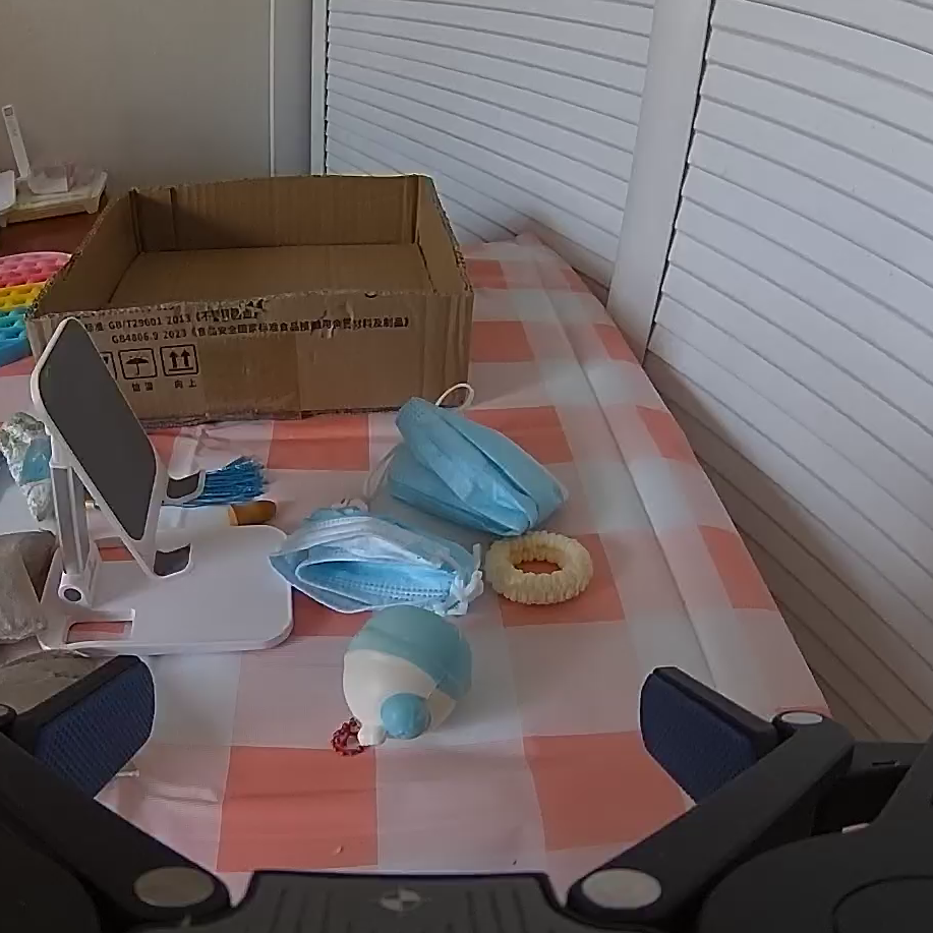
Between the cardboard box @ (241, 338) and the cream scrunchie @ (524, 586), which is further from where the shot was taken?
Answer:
cardboard box
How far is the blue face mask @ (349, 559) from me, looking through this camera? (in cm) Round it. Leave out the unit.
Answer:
32
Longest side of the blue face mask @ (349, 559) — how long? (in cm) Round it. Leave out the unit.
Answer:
8
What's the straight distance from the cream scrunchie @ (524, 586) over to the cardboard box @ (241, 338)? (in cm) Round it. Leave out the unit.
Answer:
20
